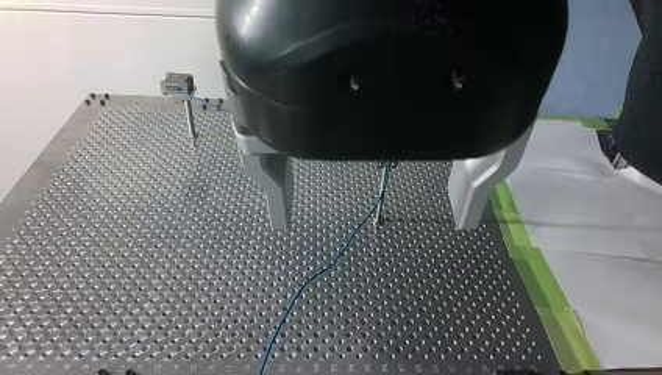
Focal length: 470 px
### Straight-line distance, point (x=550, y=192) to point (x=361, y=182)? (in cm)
The distance is about 34.5 centimetres.

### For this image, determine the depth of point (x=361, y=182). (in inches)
The depth is 33.2 inches.

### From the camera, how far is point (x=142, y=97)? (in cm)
It's 103.8 centimetres away.

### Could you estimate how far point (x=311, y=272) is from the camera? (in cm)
Somewhere near 66.7 centimetres.

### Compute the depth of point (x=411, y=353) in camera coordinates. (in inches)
22.6 inches from the camera.

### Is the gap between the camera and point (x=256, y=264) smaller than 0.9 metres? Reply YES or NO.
YES.

